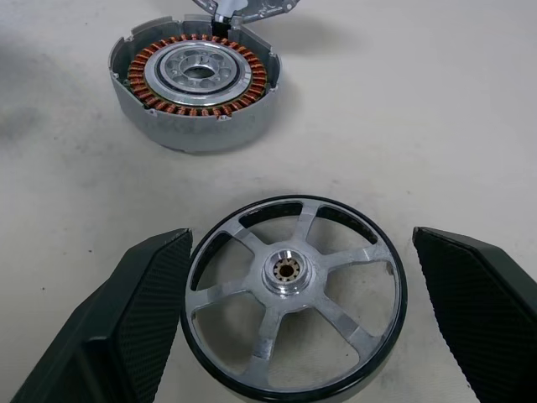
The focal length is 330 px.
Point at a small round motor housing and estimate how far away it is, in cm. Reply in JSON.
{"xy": [196, 88], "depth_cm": 17.5}
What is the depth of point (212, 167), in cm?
17.0
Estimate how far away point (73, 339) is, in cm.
5.7
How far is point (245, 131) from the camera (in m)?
0.176
